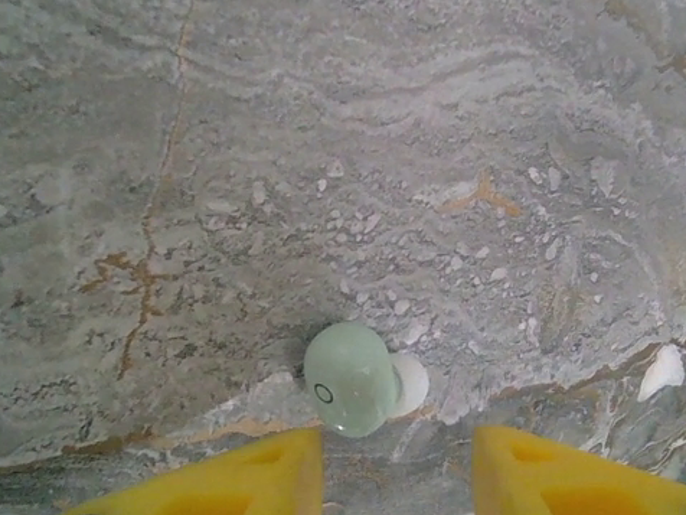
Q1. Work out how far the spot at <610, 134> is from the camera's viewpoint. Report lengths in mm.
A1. Depth: 123 millimeters.

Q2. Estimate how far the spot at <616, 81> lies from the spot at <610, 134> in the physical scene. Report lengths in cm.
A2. Estimated: 1.2 centimeters.

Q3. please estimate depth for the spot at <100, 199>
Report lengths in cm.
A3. 8.4 centimeters from the camera.

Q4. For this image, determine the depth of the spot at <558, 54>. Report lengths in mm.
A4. Roughly 110 millimeters from the viewpoint.

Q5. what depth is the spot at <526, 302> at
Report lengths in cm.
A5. That's 12.9 centimeters.

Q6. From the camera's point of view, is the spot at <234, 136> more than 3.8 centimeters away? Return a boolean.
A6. true

